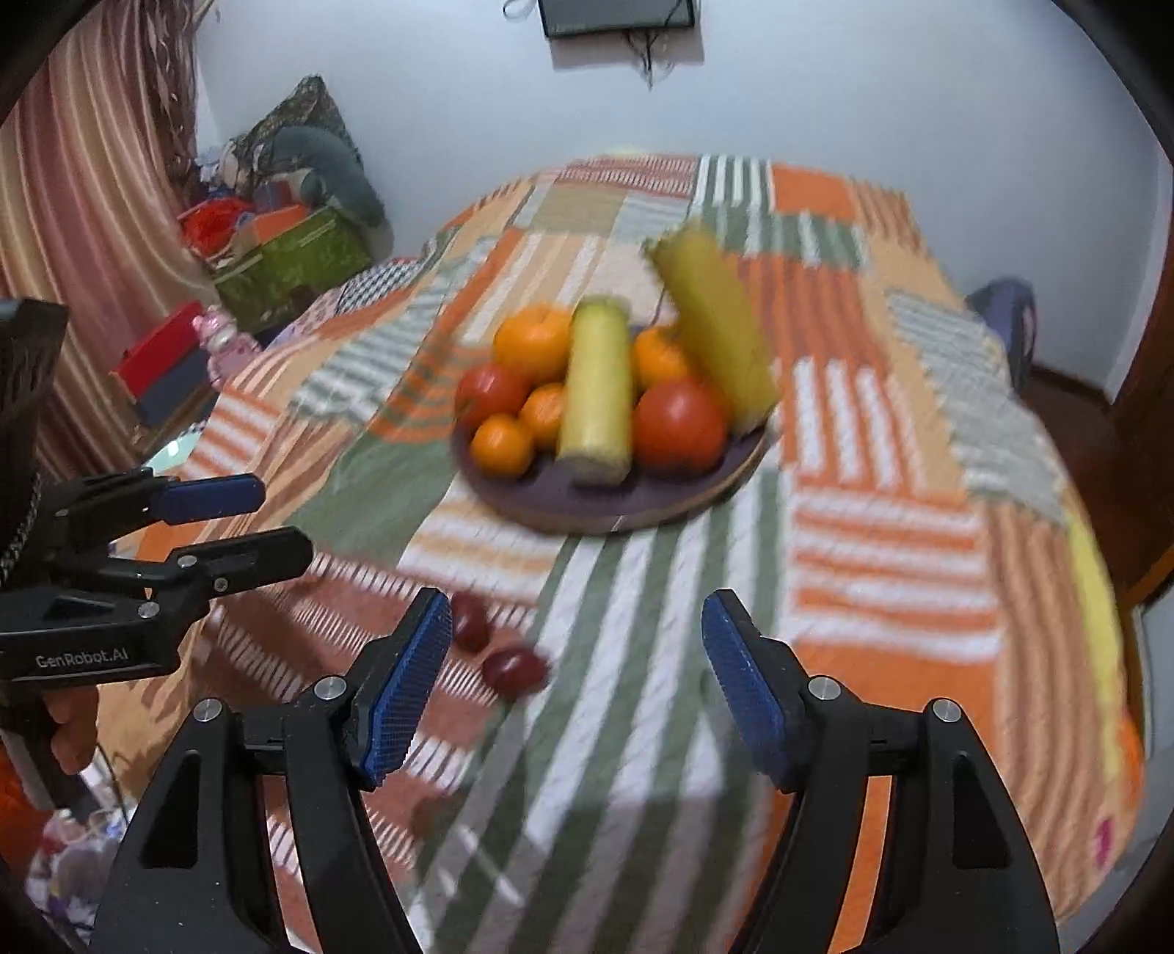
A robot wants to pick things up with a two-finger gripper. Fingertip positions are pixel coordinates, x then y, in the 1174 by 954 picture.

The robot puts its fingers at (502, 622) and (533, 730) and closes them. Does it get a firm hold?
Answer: Yes

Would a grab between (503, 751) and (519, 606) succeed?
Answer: Yes

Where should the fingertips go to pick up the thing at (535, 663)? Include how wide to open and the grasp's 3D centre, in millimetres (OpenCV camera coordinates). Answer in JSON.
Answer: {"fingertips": [[514, 725], [515, 630]], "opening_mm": 41, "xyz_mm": [-23, 75, 168]}

